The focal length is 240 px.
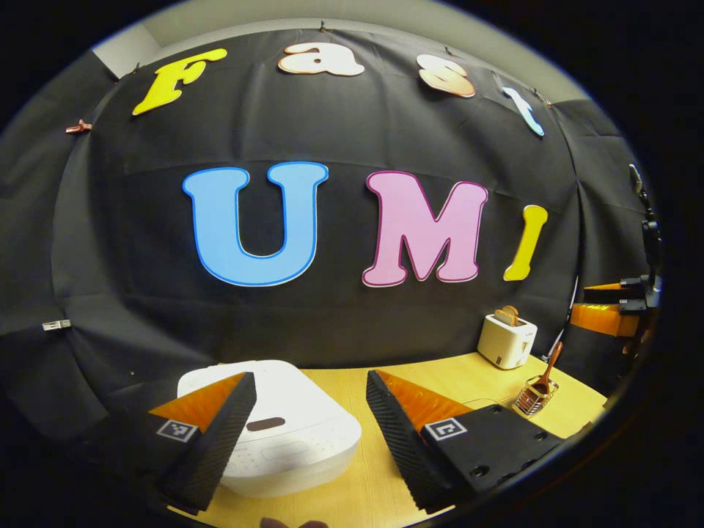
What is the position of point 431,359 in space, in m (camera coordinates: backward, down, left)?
(-0.726, 0.368, -0.291)

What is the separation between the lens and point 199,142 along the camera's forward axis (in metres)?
0.401

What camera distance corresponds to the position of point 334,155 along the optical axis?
47.0 cm

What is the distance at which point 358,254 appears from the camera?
1.773ft

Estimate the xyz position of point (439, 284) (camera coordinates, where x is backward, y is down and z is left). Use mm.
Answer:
(-607, 62, -240)

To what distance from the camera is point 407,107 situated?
475 mm

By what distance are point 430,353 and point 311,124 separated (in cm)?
81.5

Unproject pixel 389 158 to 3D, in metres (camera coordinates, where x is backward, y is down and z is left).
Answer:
(-0.490, -0.273, -0.095)

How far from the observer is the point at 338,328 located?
0.596 metres

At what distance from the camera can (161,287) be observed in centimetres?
46.5

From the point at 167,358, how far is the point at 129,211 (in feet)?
1.725

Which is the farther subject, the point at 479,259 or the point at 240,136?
the point at 479,259

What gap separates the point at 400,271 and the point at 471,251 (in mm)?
217

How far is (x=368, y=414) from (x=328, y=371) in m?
0.220

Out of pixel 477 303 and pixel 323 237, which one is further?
pixel 477 303

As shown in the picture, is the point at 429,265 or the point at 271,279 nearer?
the point at 271,279

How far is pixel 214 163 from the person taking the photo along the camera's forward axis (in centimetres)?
42.2

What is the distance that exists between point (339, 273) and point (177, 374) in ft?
2.129

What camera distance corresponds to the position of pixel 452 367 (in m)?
0.691

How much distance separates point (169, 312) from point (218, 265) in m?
0.238

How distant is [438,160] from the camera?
1.674 ft
